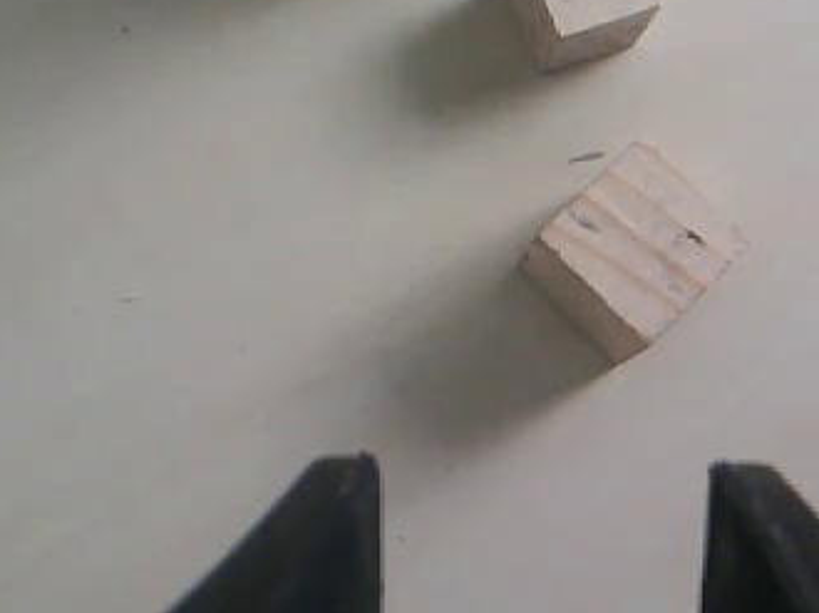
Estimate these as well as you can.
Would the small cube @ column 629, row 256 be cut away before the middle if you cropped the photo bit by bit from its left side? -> no
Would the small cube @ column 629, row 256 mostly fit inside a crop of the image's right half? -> yes
